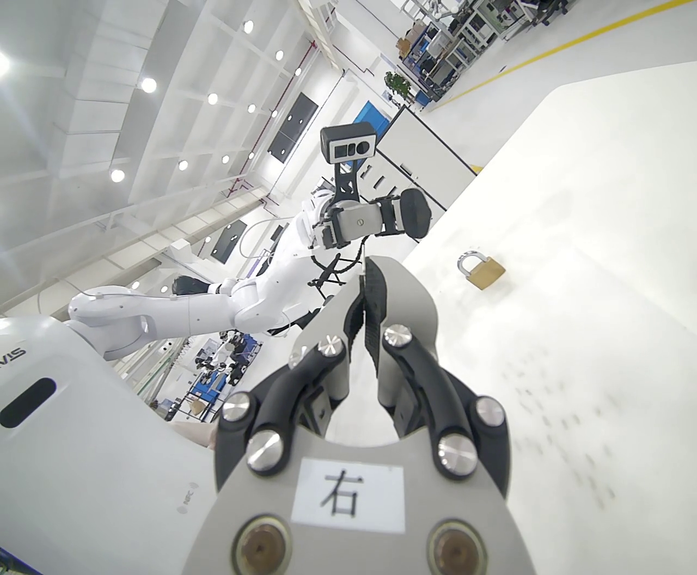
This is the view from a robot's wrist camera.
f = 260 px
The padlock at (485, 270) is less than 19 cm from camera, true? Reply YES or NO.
NO
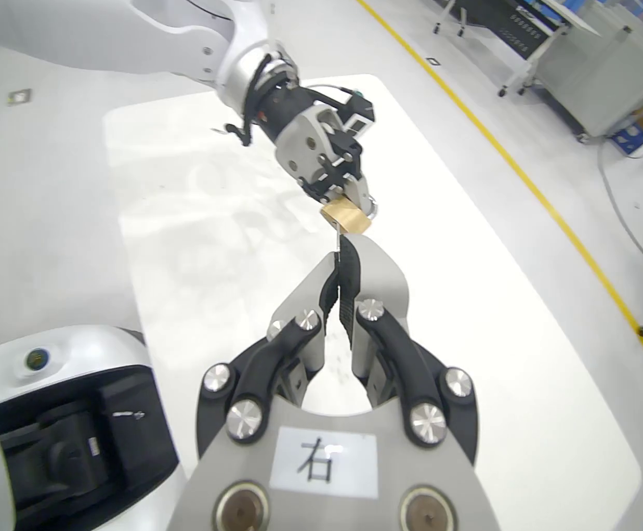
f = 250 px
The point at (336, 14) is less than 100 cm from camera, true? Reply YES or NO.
NO
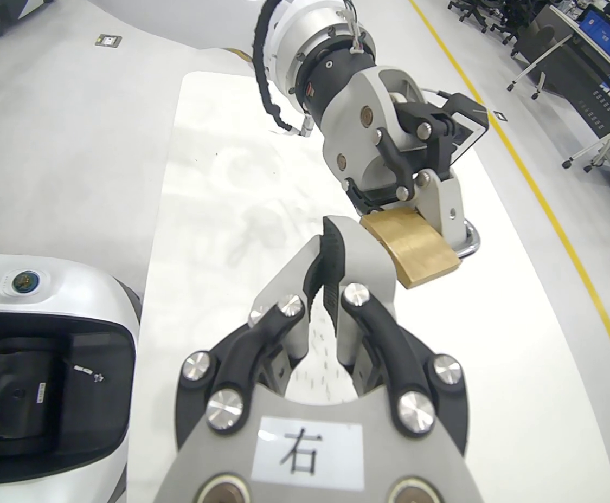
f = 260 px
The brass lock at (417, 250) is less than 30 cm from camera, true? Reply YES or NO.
YES
